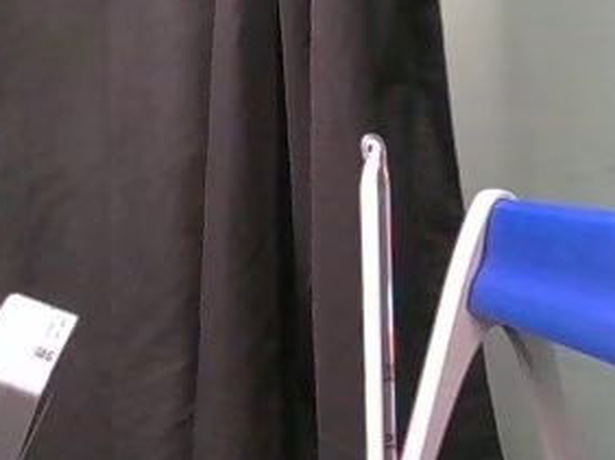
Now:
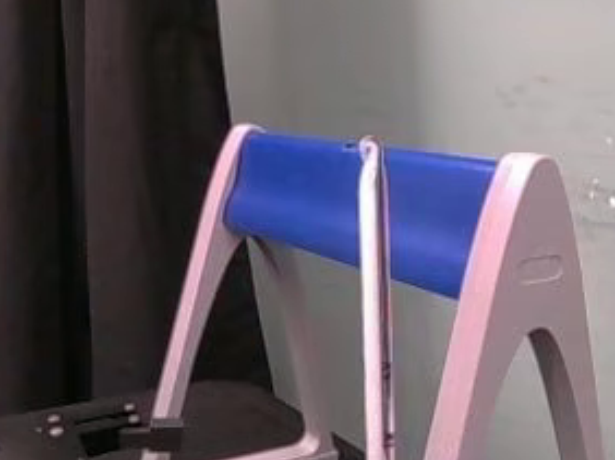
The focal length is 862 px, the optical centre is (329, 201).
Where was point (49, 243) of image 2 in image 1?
[269, 313]
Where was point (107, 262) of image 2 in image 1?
[329, 338]
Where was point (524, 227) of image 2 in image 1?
out of view
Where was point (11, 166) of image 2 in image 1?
[232, 233]
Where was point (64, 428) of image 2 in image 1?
out of view
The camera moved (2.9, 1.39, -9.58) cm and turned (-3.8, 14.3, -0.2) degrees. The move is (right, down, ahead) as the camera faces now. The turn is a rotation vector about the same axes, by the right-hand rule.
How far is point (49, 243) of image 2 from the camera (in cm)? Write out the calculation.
Match in image 1: (269, 313)
Lens distortion: small
Without the rotation = (269, 313) rotated by (3.8, -14.3, 0.2) degrees = (45, 259)
Parallax in y = 259 - 243 = 16 px
Pixels from centre = 259 - 201 = 58 px
Depth = (focal length · move down - pixels from centre · move ahead) / parallax = (862 · 1.39 - 58 · (-9.58)) / 16 = (1198.18 - (-555.64)) / 16 = 1753.82 / 16 = 109.6 cm
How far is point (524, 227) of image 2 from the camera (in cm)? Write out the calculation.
Match in image 1: out of view, so can't triangulate
Depth by eye ≈ 38.6 cm
